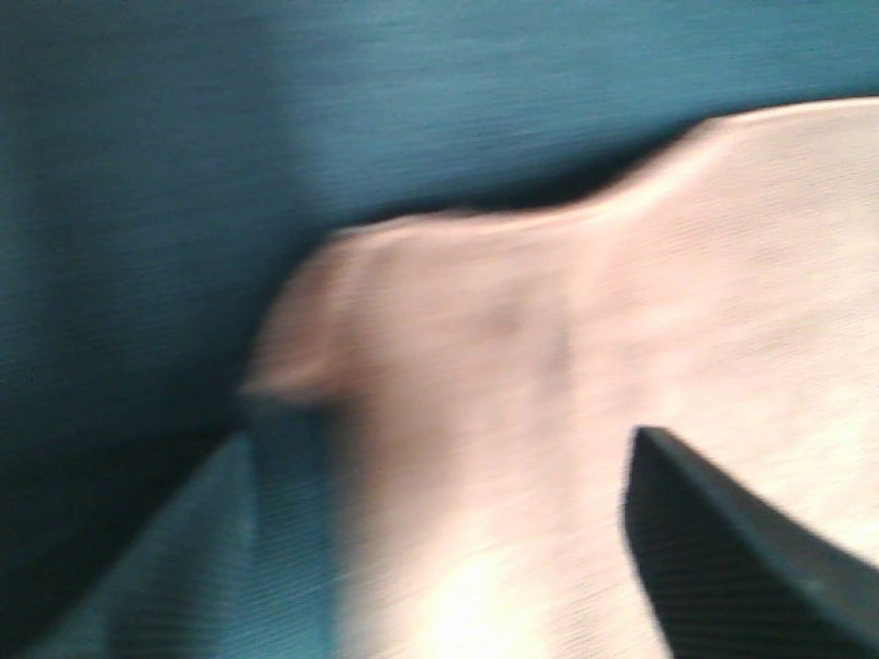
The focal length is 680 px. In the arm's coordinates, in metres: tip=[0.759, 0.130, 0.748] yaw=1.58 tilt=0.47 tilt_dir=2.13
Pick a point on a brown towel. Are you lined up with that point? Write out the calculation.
Brown towel: pixel (492, 350)
Where the gripper would land: (415, 459)
Offset right in the picture ≈ 0.016 m
Offset up in the picture ≈ 0.020 m
Picture right, in the arm's axes = (cos(yaw), sin(yaw)) = (cos(1.58), sin(1.58)) = (-0.009, 1.000)
Picture up, in the arm's axes = (-sin(yaw), cos(yaw)) = (-1.000, -0.009)
Move = offset right × picture right + offset up × picture up = 0.016 × (-0.009, 1.000) + 0.020 × (-1.000, -0.009) = (-0.020, 0.016) m
Target = tip + move = (0.759, 0.130) + (-0.020, 0.016) = (0.739, 0.146) m
Length of the move = √((-0.020)² + 0.016²) = 0.026 m
Lined up (within 0.02 m)? 0.026 ≥ 0.02, so no
